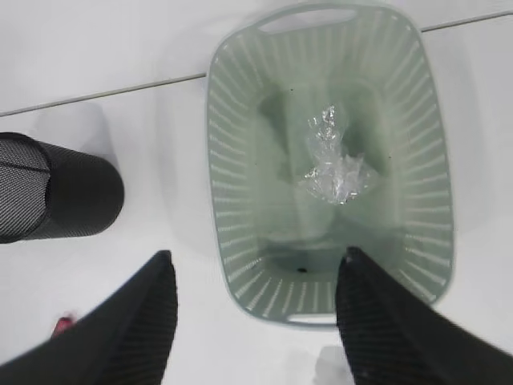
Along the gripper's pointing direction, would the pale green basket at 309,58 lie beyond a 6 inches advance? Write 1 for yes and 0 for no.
1

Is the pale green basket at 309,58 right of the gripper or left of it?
The answer is right.

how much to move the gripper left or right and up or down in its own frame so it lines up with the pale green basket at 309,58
The gripper should go 2.0 inches to the right and 1.1 inches up.

